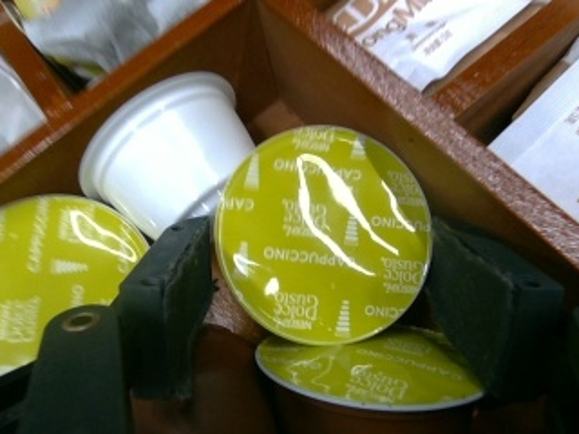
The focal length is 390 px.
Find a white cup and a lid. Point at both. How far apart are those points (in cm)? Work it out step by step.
White cup: at (170, 145), depth ≈ 9.9 cm
Lid: at (42, 257), depth ≈ 10.2 cm
Difference across the image ≈ 4.5 cm
Depth difference = 10.2 − 9.9 = 0.3 cm
Total distance = √(difference across the image² + depth difference²) = √(4.5² + 0.3²) = 4.5 cm
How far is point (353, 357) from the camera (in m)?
0.09
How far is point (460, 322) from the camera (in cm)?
7.6
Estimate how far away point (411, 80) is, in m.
0.10
